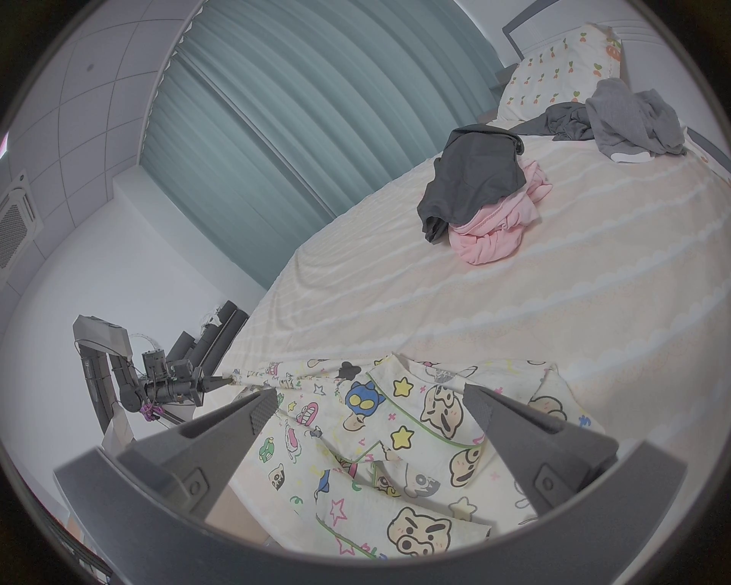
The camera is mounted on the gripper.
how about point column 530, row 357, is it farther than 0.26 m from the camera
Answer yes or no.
No
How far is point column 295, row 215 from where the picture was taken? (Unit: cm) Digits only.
168.5
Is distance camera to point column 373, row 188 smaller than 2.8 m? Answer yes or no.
Yes
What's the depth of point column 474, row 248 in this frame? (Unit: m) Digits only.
0.253
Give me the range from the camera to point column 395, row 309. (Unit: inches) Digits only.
12.3
